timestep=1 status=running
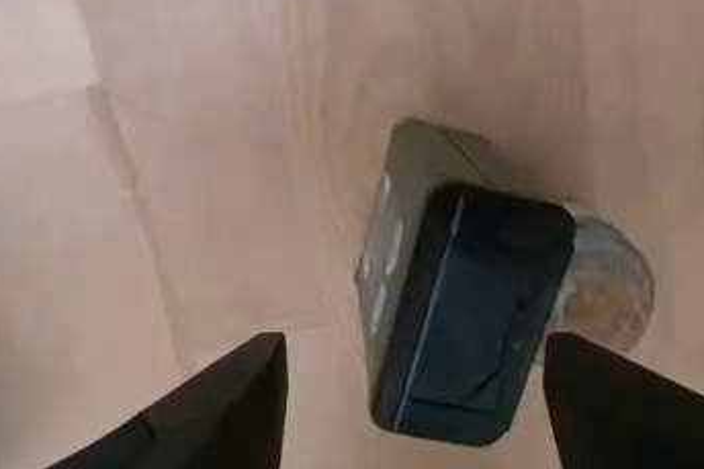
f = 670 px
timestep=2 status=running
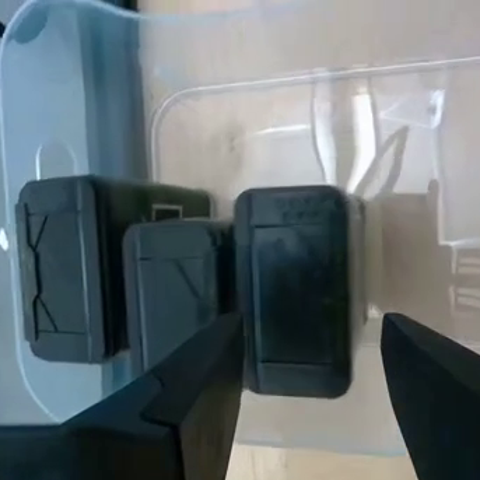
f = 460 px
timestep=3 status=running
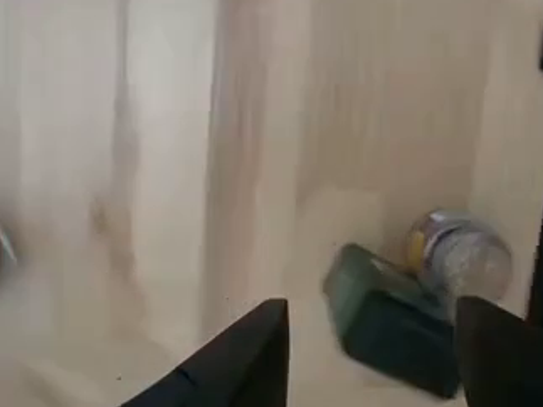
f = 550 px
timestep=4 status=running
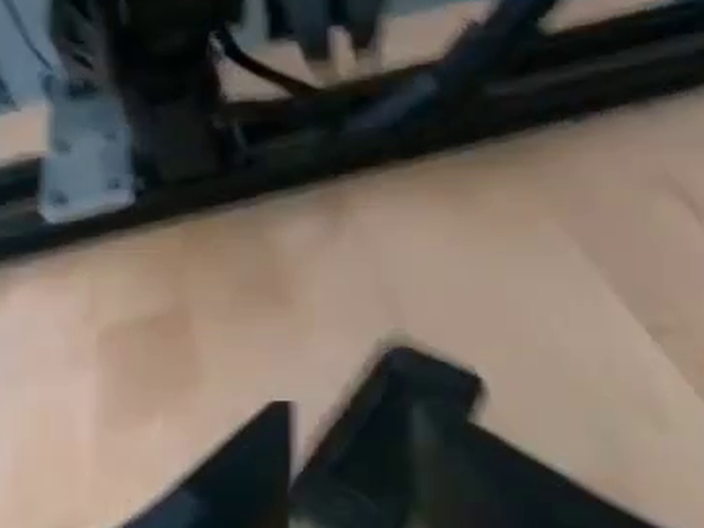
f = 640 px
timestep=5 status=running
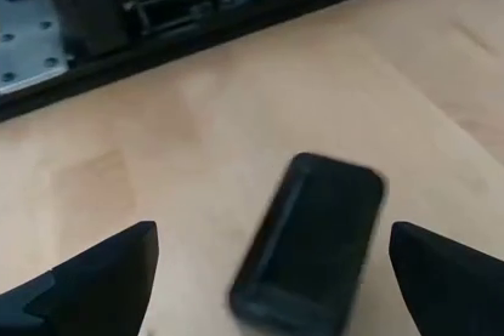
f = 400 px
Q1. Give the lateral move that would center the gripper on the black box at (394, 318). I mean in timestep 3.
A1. I'd say 0.8 inches to the right.

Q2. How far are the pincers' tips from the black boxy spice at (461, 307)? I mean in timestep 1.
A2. 1.0 inches.

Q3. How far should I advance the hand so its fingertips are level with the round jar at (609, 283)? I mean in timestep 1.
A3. That'd be 2.0 inches.

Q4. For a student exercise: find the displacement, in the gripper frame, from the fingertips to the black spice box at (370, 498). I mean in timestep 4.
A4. To get to the black spice box at (370, 498): 0.3 inches to the right, 1.3 inches down and 1.1 inches forward.

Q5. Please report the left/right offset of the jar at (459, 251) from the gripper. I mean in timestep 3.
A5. 2.2 inches to the right, more or less.

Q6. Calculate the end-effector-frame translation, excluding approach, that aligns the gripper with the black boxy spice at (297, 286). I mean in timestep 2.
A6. 0.2 inches to the left and 0.3 inches up in the gripper's own frame.

